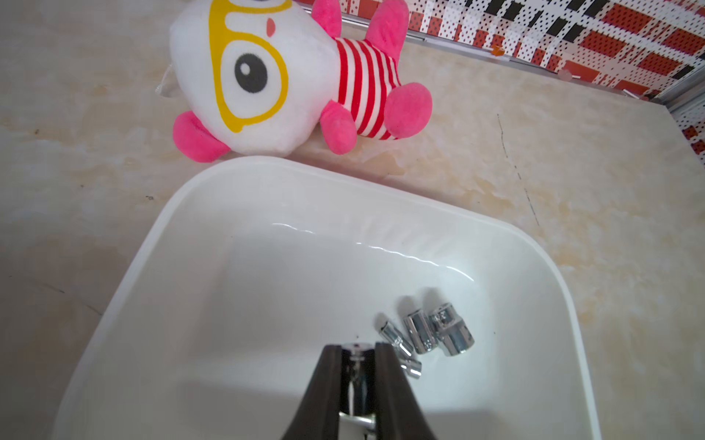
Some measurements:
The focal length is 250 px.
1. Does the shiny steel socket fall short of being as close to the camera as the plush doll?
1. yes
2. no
2. no
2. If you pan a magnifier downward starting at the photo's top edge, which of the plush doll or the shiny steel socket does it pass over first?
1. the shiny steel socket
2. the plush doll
2. the plush doll
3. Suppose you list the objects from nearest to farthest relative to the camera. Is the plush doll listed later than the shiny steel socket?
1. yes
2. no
1. yes
